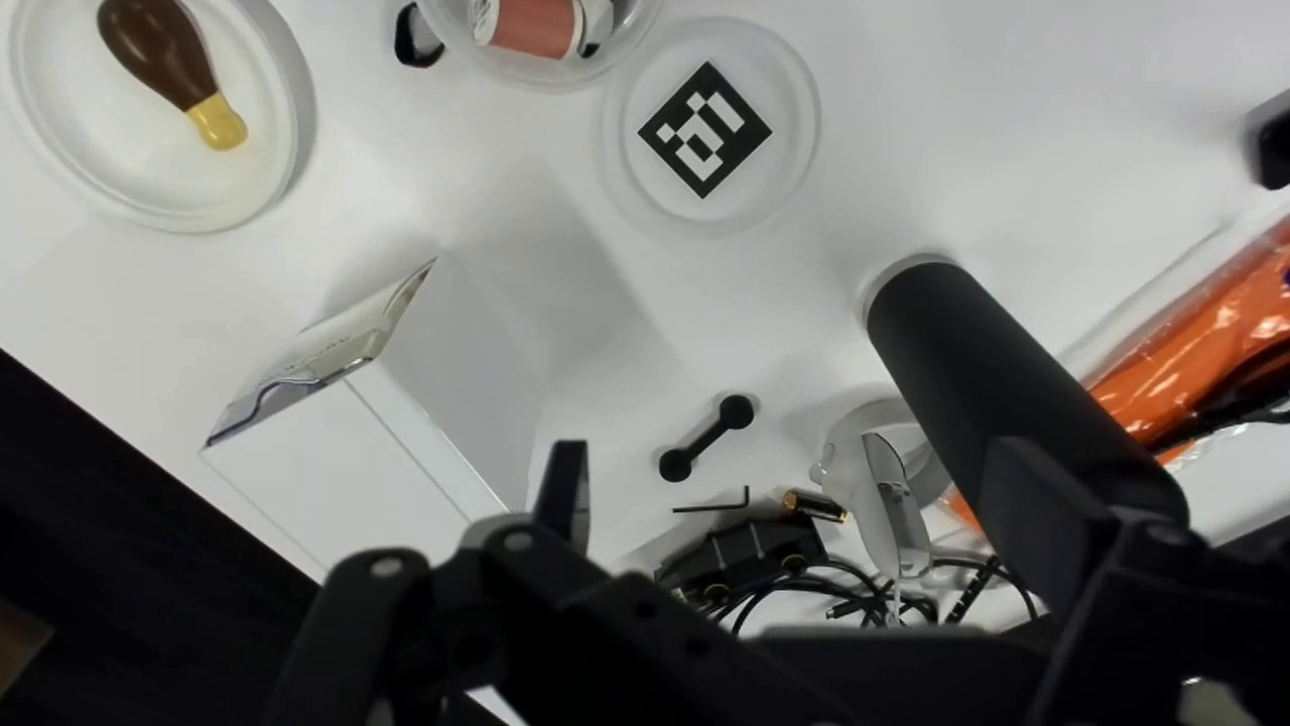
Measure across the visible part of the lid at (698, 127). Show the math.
True size ~ 12.4 cm
Edges: (602, 127), (818, 127)
Apparent size = 818 - 602 = 216 px
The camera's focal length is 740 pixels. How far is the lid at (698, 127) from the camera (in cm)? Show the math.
Depth = focal length * true size / apparent size = 740 * 12.4 / 216 = 42.5 cm
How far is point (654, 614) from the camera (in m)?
0.091
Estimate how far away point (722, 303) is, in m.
0.480
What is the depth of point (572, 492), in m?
0.134
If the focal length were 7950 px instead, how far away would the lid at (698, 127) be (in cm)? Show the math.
Depth = focal length * true size / apparent size = 7950 * 12.4 / 216 = 456.4 cm
